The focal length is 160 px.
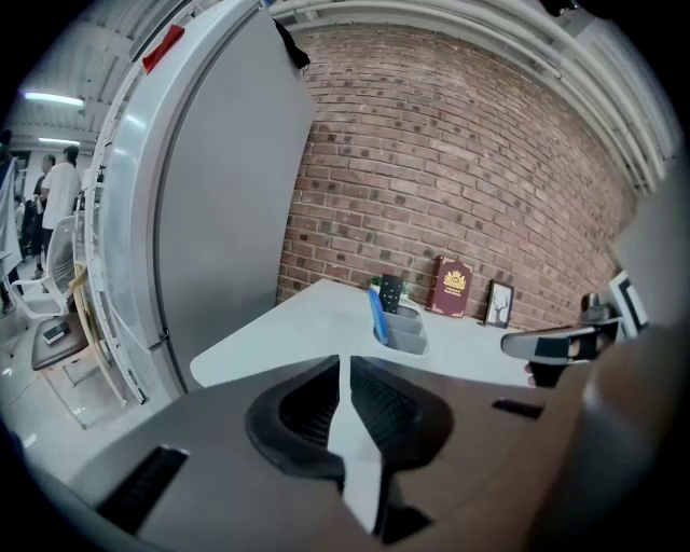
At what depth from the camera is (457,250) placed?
2.023 ft

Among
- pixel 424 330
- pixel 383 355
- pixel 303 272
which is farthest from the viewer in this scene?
pixel 303 272

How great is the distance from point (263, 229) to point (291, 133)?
367 millimetres

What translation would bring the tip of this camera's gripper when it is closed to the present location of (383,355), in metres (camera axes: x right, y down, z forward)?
(0.042, 0.048, 0.084)

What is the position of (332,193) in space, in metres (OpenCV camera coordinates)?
(-0.052, -0.360, 0.664)

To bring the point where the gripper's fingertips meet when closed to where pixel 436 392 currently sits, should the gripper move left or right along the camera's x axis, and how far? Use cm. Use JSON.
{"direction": "right", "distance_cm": 2.9}

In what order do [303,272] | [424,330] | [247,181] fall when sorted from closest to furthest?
[424,330] < [247,181] < [303,272]

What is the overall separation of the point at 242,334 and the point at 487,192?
998mm

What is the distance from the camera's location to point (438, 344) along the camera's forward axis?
0.379 m

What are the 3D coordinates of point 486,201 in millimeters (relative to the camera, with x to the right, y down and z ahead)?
(631, -333, 549)

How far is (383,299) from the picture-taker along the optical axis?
0.284 metres

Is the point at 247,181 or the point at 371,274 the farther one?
the point at 371,274

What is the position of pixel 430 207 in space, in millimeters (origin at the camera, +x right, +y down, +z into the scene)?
(360, -287, 605)

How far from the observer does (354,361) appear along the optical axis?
102mm

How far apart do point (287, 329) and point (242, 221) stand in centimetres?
32.4

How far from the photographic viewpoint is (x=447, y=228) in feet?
1.992

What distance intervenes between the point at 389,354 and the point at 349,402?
87 mm

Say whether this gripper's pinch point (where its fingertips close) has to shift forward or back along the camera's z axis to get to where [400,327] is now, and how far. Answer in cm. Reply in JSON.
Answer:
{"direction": "forward", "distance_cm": 15.9}

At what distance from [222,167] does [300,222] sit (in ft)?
1.451

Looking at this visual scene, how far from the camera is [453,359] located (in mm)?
321

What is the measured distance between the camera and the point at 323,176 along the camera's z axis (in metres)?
0.655

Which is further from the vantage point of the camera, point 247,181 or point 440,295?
point 440,295

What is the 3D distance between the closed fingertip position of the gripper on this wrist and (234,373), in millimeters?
197

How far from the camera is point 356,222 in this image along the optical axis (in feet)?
2.202

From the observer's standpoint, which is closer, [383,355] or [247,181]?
[383,355]

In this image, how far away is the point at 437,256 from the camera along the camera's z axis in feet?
2.022

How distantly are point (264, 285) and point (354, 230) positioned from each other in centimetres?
43.2
